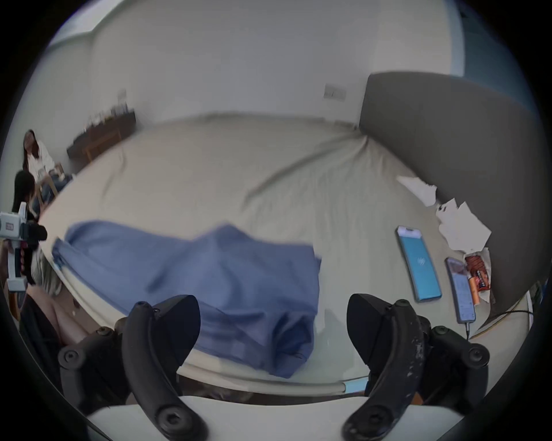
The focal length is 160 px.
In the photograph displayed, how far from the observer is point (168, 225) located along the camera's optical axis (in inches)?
10.85

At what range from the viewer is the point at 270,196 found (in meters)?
0.352

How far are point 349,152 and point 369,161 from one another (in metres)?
0.095

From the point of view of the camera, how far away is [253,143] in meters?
0.601

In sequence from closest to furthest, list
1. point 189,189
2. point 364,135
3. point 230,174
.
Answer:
point 189,189 < point 230,174 < point 364,135

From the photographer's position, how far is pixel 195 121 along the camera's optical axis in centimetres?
103.0

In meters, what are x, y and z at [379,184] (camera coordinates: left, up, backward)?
(-0.319, 0.113, -0.432)

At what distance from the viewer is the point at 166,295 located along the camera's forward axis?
0.181 metres

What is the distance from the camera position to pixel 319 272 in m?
0.232

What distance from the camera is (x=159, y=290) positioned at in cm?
18.4

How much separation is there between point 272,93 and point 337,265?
1.363 metres

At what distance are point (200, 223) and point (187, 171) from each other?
24.2 centimetres

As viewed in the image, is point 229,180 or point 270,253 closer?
point 270,253

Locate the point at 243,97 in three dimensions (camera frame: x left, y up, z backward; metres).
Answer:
(0.265, 1.014, -1.078)

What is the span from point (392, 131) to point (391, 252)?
0.808 metres

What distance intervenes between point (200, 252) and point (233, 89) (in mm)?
1401

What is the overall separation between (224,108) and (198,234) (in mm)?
1360

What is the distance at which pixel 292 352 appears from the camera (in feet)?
0.478

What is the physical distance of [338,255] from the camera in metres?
0.253

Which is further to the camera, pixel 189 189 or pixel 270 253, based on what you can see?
pixel 189 189

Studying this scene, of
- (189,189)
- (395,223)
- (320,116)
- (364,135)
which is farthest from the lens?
(320,116)

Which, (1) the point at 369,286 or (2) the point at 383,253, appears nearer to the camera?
(1) the point at 369,286

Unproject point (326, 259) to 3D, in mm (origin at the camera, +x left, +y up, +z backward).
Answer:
(-80, -62, -248)
